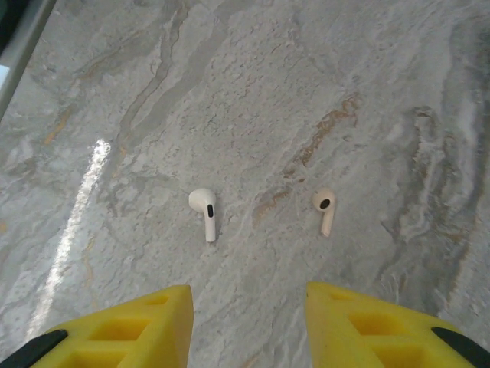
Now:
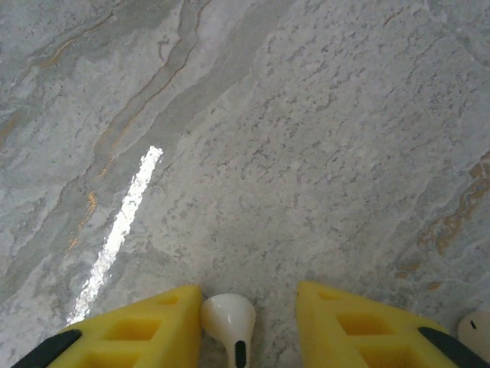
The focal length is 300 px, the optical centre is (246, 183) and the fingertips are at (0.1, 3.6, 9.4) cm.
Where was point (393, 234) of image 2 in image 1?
[281, 157]
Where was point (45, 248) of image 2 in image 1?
[98, 178]
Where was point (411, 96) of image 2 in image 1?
[287, 89]
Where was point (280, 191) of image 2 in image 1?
[223, 140]
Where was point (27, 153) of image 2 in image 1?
[80, 128]
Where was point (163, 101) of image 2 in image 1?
[156, 96]
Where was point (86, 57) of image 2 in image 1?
[108, 73]
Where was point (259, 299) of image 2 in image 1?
[217, 193]
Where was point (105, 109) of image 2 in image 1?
[123, 102]
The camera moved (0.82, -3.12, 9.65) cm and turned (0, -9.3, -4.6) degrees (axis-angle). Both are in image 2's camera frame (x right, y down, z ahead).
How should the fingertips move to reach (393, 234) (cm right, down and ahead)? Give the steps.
In image 1: (281, 157)
Lens distortion: small
Corrected for the turn = (281, 157) rotated by (0, 9.3, 4.6) degrees = (334, 161)
Parallax in y = 161 − 234 = -73 px
Pixels from centre = 161 − 183 = -22 px
Depth = (focal length × move down − pixels from centre × move ahead) / parallax = (300 × (-3.12) − (-22) × 9.65) / (-73) = (-936 − (-212.3)) / (-73) = -723.7 / (-73) = 9.9 cm
Right of the camera = (x − centre x) × depth / focal length = (393 − 246) × 9.9 / 300 = 4.9 cm
Down from the camera = (y − centre y) × depth / focal length = (234 − 183) × 9.9 / 300 = 1.7 cm
Offset = (right, down, depth) − fingertips = (4.9, 1.7, 9.9) − (0.1, 3.6, 9.4) = (4.8, -1.9, 0.5) cm
Between the fingers? maybe
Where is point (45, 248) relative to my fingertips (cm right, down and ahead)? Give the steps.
In image 1: (98, 178)
Lens distortion: small
Corrected for the turn = (98, 178) rotated by (0, 9.3, 4.6) degrees = (155, 169)
Parallax in x = 155 − 45 = 110 px
Pixels from centre = 155 − 246 = -91 px
Depth = (focal length × move right − pixels from centre × move ahead) / parallax = (300 × 0.82 − (-91) × 9.65) / 110 = (246 − (-878.15)) / 110 = 1124.15 / 110 = 10.2 cm
Right of the camera = (x − centre x) × depth / focal length = (45 − 246) × 10.2 / 300 = -6.8 cm
Down from the camera = (y − centre y) × depth / focal length = (248 − 183) × 10.2 / 300 = 2.2 cm
Offset = (right, down, depth) − fingertips = (-6.8, 2.2, 10.2) − (0.1, 3.6, 9.4) = (-6.9, -1.4, 0.8) cm
Between the fingers? no
